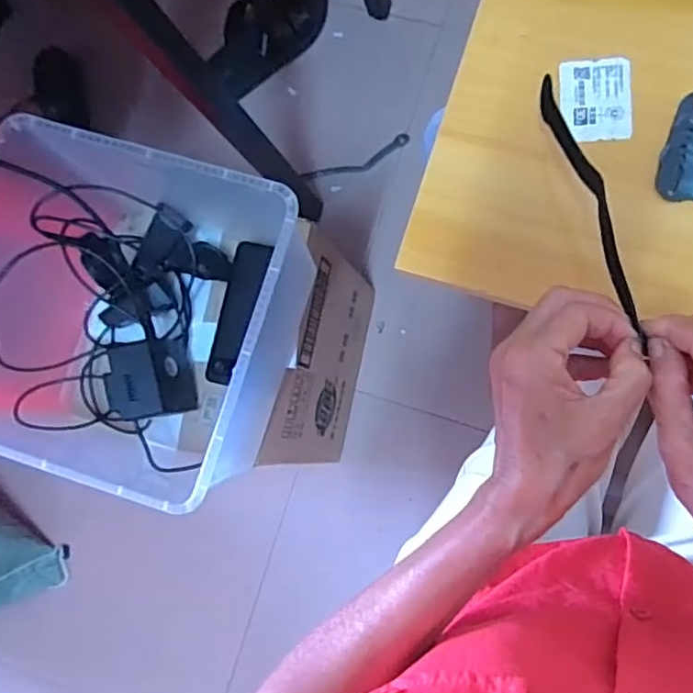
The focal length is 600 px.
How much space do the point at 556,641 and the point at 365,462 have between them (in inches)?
28.61

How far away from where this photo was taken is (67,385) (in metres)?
0.752

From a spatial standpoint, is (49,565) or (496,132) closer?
(496,132)

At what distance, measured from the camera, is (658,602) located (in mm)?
316

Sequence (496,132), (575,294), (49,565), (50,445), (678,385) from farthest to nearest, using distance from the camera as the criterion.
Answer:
(49,565) → (50,445) → (496,132) → (575,294) → (678,385)

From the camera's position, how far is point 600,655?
10.35 inches

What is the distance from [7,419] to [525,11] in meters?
0.596

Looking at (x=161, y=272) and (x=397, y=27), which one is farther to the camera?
(x=397, y=27)

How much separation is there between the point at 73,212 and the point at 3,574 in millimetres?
662

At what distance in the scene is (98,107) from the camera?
122.7cm

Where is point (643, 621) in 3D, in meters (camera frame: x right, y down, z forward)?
(0.168, 0.156, 0.299)

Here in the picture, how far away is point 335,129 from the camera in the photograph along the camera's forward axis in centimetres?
105.7

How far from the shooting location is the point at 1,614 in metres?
1.093

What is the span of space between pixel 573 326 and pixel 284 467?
0.740 metres

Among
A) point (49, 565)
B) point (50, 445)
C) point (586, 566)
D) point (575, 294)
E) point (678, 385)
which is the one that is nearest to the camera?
point (678, 385)

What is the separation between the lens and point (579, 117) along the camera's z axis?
1.379ft

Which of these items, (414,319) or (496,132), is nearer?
(496,132)

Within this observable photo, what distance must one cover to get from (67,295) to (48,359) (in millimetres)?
74

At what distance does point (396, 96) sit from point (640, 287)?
29.57 inches

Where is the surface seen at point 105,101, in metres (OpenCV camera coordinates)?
(-0.399, -0.419, 1.227)

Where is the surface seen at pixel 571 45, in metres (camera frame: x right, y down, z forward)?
(0.165, -0.213, 0.432)

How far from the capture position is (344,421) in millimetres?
932

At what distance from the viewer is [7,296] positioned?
0.674 m
